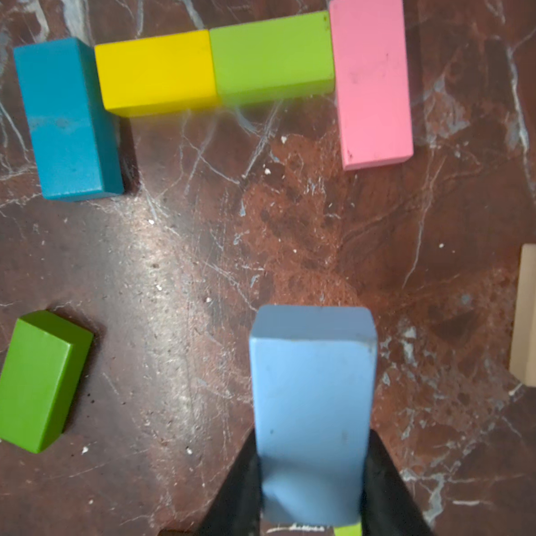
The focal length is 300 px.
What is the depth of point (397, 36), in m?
0.12
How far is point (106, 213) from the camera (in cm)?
15.0
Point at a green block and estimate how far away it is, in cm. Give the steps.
Position in the image: (49, 348)
Edge pixels: (17, 445), (59, 317)
Apparent span = √((59 − 17)² + (445 − 317)²) = 135 px
Actual span ≈ 6.4 cm
Distance from the camera = focal length × actual span / apparent span = 300 × 6.4 / 135 = 14.2 cm
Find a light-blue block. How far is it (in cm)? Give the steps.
Position in the image: (312, 348)
Edge pixels: (254, 414), (370, 417)
Apparent span = √((370 − 254)² + (417 − 414)²) = 116 px
Actual span ≈ 2.8 cm
Distance from the camera = focal length × actual span / apparent span = 300 × 2.8 / 116 = 7.2 cm
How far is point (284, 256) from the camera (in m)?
0.15
